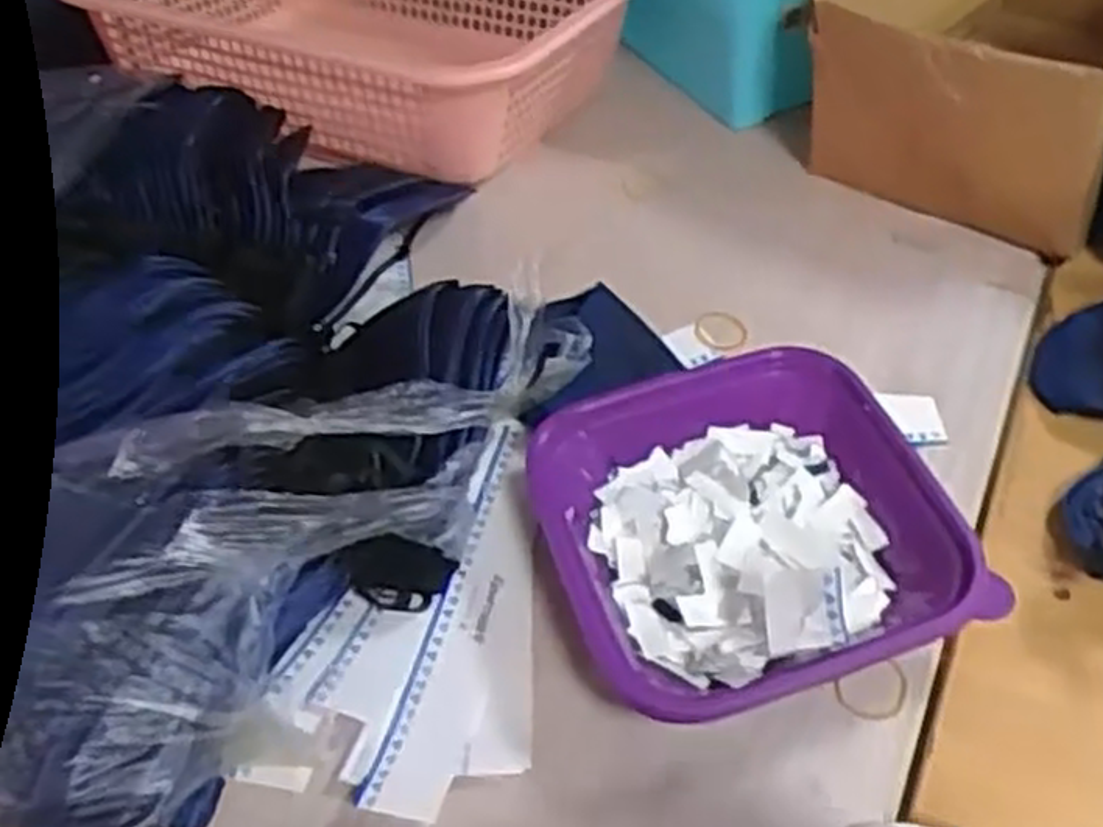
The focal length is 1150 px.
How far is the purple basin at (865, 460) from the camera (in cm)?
55.0
